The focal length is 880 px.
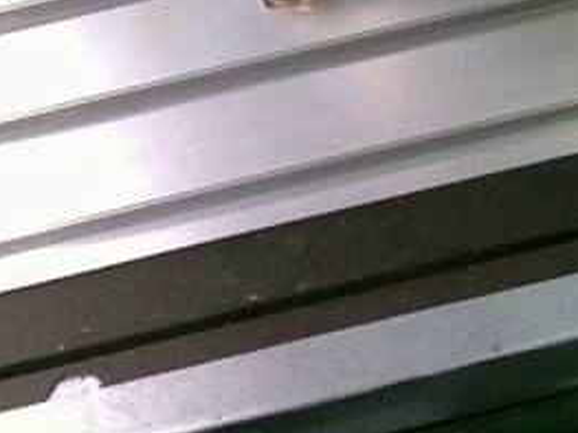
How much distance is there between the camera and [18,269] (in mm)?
279

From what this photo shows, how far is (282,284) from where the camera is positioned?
88mm

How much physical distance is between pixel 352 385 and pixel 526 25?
22.5 centimetres

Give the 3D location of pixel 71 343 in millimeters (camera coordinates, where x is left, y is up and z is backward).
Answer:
(21, -13, -89)

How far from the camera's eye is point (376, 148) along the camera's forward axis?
0.906 ft

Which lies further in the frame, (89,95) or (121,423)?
(89,95)

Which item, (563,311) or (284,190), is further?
(284,190)

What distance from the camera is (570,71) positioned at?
27.6cm

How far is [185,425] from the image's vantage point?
0.281ft

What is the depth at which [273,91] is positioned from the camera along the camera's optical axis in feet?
0.945

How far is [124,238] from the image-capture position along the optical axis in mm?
278

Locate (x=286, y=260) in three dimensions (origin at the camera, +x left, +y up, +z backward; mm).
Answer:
(0, -4, -88)

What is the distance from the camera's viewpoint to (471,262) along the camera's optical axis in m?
0.086

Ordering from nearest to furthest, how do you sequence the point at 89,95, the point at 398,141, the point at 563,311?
the point at 563,311 < the point at 398,141 < the point at 89,95

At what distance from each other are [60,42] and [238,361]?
23.7 cm

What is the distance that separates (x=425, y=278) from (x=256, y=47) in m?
0.216

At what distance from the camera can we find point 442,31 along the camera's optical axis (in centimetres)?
28.7

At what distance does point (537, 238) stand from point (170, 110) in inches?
8.52

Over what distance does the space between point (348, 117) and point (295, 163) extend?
0.022 meters

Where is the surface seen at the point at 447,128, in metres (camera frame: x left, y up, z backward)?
(-0.050, 0.027, -0.276)

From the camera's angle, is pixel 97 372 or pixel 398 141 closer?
pixel 97 372

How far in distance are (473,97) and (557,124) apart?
0.028 m

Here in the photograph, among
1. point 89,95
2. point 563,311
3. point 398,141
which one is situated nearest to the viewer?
point 563,311
